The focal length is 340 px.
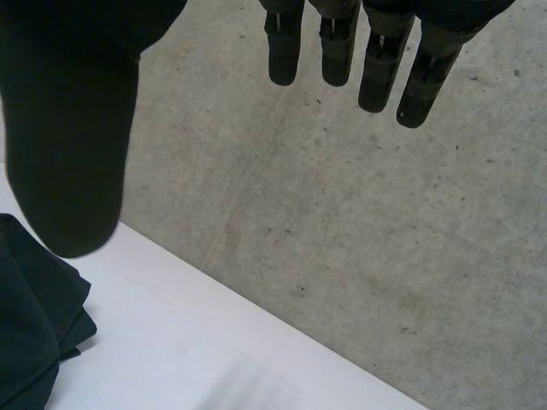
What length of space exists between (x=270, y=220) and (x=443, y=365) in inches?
16.43

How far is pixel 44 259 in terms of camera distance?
32.8 cm

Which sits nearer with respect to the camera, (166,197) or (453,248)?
(453,248)

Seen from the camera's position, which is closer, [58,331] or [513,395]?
[58,331]

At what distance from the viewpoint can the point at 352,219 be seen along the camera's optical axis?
64.9cm

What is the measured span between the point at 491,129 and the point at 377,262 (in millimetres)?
307

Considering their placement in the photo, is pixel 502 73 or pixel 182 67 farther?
pixel 182 67

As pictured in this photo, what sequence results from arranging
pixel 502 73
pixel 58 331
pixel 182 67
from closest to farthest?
pixel 58 331 → pixel 502 73 → pixel 182 67

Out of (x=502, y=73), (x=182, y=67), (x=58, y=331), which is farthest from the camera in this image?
(x=182, y=67)

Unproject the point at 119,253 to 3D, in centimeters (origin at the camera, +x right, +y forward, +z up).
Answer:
(-29.0, 64.2, -9.8)

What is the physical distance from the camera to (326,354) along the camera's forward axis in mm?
634

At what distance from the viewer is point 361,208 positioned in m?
0.645

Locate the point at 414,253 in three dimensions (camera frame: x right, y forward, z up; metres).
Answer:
(0.265, 0.620, -0.094)

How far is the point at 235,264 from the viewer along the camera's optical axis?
71.9cm

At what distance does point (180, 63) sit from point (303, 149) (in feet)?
1.129

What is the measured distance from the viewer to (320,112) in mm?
663

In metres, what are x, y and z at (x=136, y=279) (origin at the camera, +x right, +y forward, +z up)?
(-0.231, 0.577, -0.134)

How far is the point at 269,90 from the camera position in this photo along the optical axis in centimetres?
69.1

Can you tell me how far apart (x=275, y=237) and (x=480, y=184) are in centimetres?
38.8

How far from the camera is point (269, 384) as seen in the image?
47.0 centimetres

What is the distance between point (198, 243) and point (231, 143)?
231 millimetres

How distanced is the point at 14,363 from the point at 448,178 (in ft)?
2.117

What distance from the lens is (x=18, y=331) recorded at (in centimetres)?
27.7
